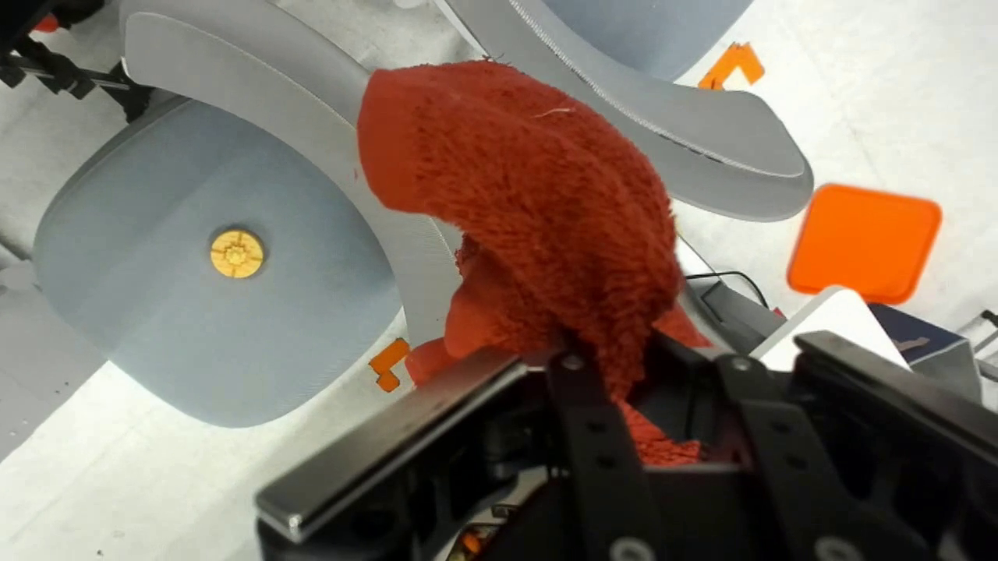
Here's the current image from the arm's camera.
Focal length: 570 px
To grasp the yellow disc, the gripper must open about 74 millimeters.
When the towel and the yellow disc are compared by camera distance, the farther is the yellow disc.
